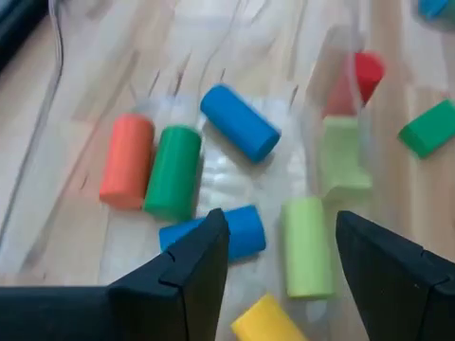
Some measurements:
Is the width of the green cylinder at (x=172, y=185) above 5 cm? True or false?
false
will need to grip the blue cylinder at (x=233, y=116), how wide is it
Measure in cm. Digits only.
2.8
which of the blue cylinder at (x=233, y=116) and the green cylinder at (x=172, y=185) does the camera see from farther away
blue cylinder
Give me the longest visible dimension of the green cylinder at (x=172, y=185). Measure in cm. Digits only.
6.6
Give me the direct distance from the blue cylinder at (x=233, y=116) to the green cylinder at (x=172, y=185). Measure in cm. Digits only.
6.9
In the real world, how long is the blue cylinder at (x=233, y=116) (cm)? Digits only.
6.6
